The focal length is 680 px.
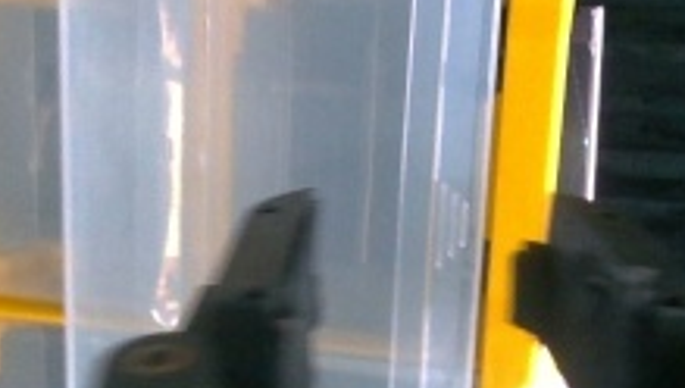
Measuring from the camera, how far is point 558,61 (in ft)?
0.62

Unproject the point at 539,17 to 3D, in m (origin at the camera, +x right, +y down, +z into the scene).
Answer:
(0.054, -0.048, 0.186)

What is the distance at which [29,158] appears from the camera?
0.23m

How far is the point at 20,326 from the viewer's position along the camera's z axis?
0.24 m

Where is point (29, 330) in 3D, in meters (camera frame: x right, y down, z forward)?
(-0.109, 0.048, 0.240)

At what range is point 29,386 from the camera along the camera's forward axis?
9.57 inches

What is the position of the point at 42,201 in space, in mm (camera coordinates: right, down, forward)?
(-102, 3, 233)

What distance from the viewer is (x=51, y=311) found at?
9.31 inches

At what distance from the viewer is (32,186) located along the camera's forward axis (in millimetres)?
233

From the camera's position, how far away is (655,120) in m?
2.08

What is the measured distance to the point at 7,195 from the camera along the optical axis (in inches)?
9.27

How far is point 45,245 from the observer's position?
235 millimetres
